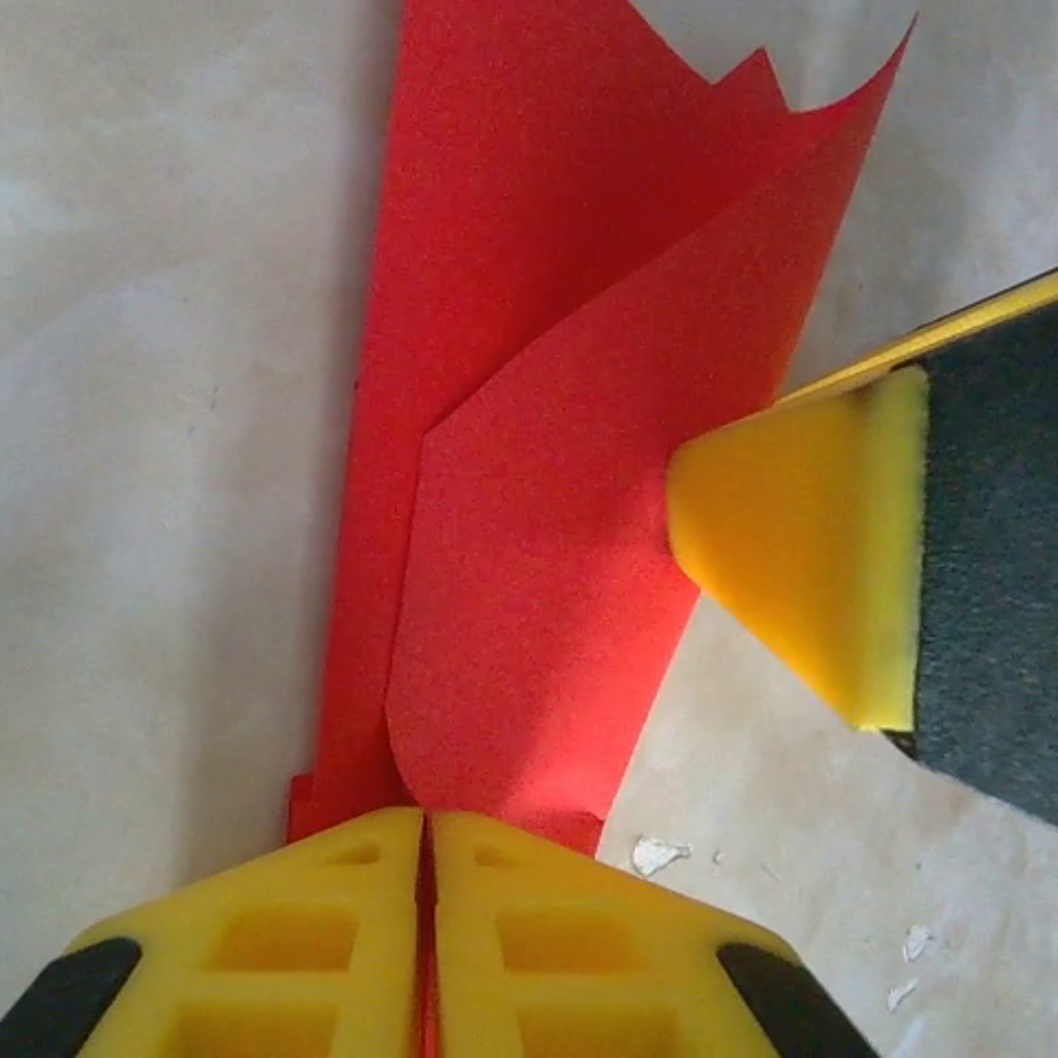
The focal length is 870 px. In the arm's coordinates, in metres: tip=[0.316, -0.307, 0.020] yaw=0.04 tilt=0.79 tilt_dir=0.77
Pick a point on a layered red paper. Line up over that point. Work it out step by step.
Layered red paper: at (609, 221)
Where the gripper would land: (403, 841)
Offset right in the image: about 0.028 m
Offset up in the image: about 0.076 m
Image right, in the arm's axes = (cos(yaw), sin(yaw)) = (cos(0.04), sin(0.04)) = (0.999, 0.040)
Image up, in the arm's axes = (-sin(yaw), cos(yaw)) = (-0.040, 0.999)
Move = offset right * image right + offset up * image up = 0.028 * (0.999, 0.040) + 0.076 * (-0.040, 0.999) = (0.025, 0.077) m
Target = tip + move = (0.316, -0.307) + (0.025, 0.077) = (0.341, -0.230) m
Length of the move = sqrt(0.025^2 + 0.077^2) = 0.081 m
Lined up before moving (within 0.02 m)? 0.081 >= 0.02, so no
